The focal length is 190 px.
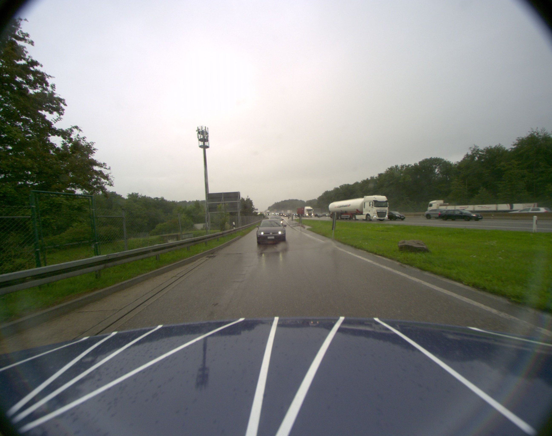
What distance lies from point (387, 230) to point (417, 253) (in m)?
13.0

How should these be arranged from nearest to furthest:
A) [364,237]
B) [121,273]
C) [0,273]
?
[121,273] < [0,273] < [364,237]

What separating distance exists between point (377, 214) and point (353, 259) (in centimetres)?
2587

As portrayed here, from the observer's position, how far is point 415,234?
14.5m

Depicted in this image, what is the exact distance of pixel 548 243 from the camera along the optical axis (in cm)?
885

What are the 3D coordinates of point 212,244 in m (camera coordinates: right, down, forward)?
(-3.91, 1.49, 11.75)

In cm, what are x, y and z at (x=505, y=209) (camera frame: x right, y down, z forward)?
(3986, -187, 3387)

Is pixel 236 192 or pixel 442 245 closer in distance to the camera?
pixel 442 245

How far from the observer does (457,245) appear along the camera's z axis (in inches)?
361

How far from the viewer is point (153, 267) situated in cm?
618

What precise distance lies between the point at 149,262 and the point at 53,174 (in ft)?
13.5

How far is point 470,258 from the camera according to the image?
20.8 ft

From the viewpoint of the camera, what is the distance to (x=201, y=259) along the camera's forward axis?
8.06 metres

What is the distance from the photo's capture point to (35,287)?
10.6 ft

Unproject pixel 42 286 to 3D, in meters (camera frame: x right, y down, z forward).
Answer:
(-4.02, 1.13, 3.31)

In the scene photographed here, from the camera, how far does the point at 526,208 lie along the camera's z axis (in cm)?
3124

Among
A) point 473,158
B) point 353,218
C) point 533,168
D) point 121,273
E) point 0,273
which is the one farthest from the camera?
point 473,158

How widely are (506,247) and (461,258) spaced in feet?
16.0

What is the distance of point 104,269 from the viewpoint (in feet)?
14.4

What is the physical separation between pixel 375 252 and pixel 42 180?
40.8 feet

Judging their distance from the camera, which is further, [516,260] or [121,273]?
[516,260]

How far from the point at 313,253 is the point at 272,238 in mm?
2899

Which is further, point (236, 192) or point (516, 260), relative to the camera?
point (236, 192)
